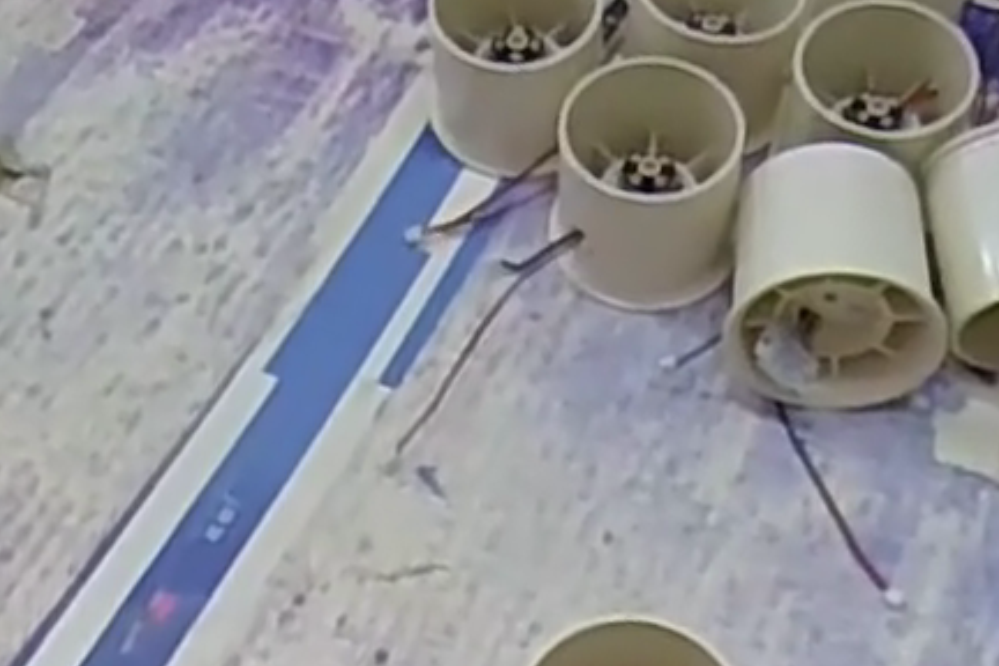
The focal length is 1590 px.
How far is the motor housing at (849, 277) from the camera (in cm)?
43.4
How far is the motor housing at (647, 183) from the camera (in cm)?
46.6
